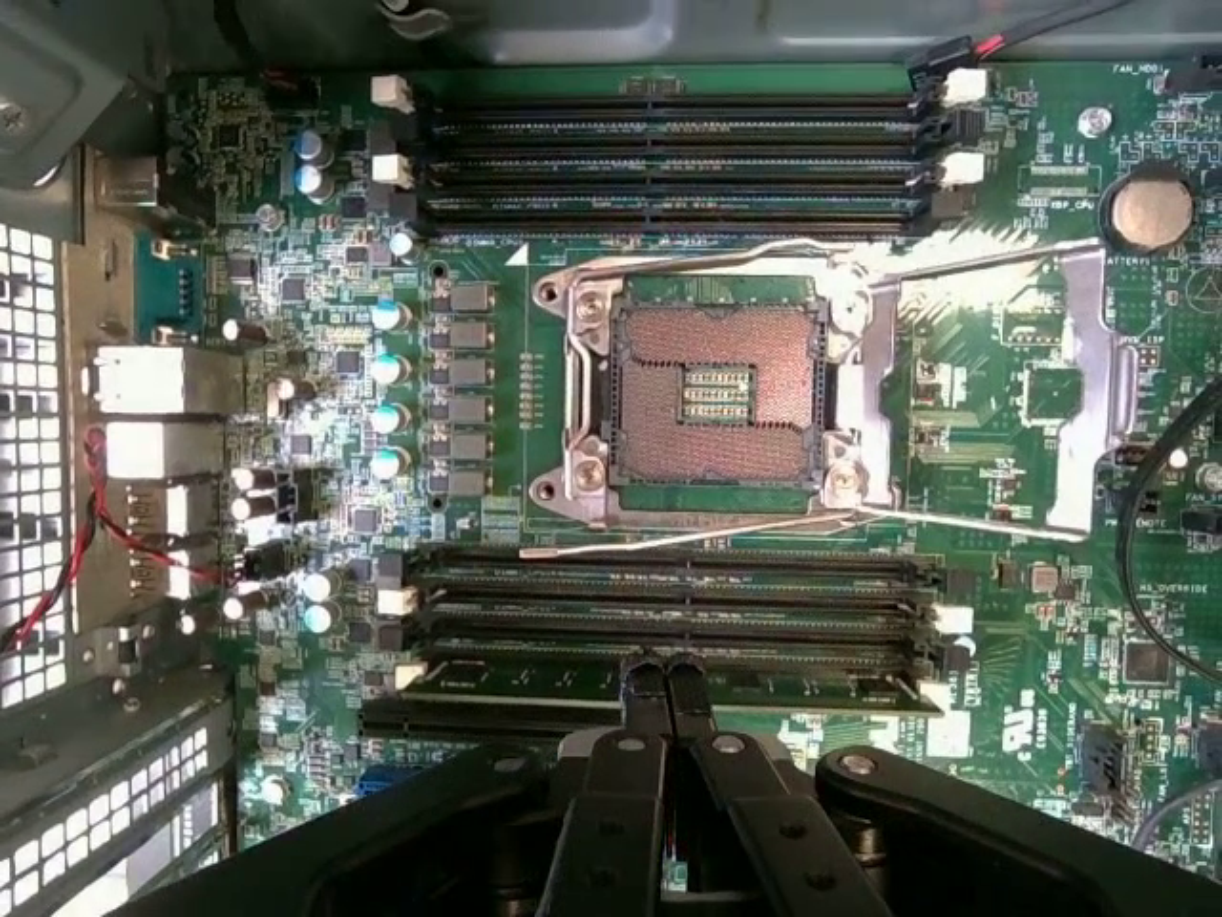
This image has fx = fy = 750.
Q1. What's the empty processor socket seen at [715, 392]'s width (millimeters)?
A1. I'd estimate 58 millimeters.

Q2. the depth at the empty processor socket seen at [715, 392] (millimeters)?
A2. The camera is 210 millimeters from the empty processor socket seen at [715, 392].

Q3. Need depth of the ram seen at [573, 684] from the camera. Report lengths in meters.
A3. It's about 0.199 meters away.

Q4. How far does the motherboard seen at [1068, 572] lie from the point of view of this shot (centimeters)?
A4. Approximately 20.6 centimeters.

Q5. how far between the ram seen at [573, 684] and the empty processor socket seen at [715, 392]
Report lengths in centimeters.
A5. Approximately 8.8 centimeters.

